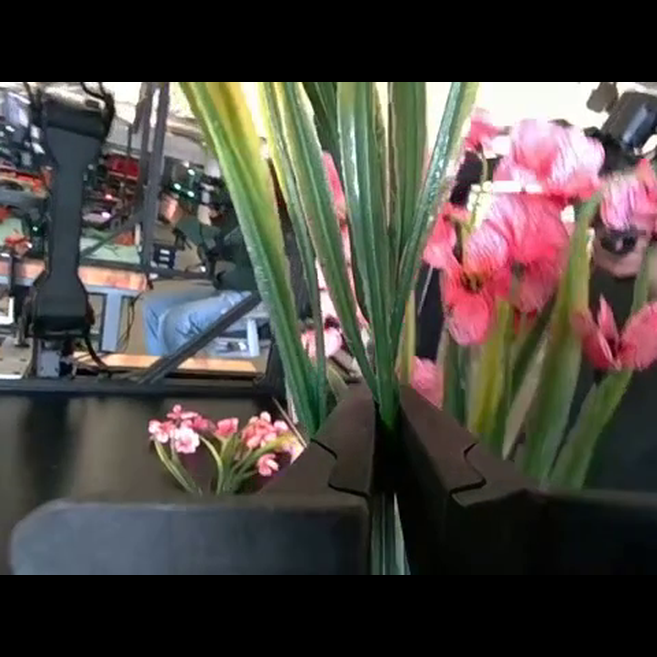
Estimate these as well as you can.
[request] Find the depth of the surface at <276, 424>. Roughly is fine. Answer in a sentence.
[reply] The distance from the camera to the surface at <276, 424> is 62 centimetres.
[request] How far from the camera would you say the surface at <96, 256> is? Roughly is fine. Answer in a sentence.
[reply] From the lens, the surface at <96, 256> is about 182 centimetres away.
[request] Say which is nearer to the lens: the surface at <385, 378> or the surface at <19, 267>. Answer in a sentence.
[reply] Between the surface at <385, 378> and the surface at <19, 267>, the one more in the foreground is the surface at <385, 378>.
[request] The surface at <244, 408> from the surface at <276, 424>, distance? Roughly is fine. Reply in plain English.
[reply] Straight-line distance, the surface at <244, 408> to the surface at <276, 424>: 15 centimetres.
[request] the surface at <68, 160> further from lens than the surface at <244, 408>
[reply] No.
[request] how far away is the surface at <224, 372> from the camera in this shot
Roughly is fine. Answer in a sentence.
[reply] The z-distance from the camera to the surface at <224, 372> is 85 centimetres.
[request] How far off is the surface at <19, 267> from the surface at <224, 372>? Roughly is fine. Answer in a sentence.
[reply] The direct distance between the surface at <224, 372> and the surface at <19, 267> works out to 114 centimetres.
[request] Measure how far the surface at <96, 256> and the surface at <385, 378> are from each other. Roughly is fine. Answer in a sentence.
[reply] From the surface at <96, 256> to the surface at <385, 378> it is 200 centimetres.
